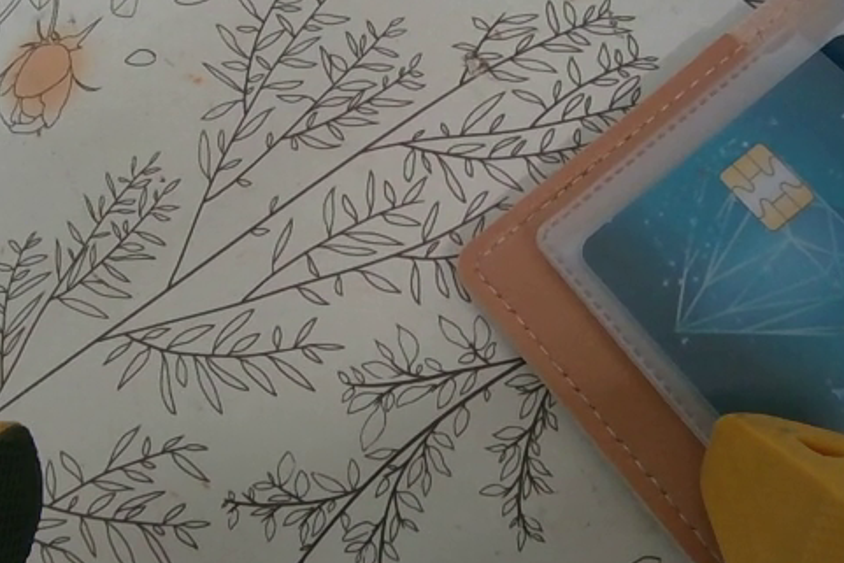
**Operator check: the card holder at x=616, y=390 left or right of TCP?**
right

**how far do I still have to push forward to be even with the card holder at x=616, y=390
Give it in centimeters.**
1.3 cm

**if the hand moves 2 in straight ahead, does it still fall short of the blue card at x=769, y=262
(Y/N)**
N

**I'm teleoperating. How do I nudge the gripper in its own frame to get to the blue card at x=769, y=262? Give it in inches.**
right 2.3 in, up 0.8 in, forward 0.6 in

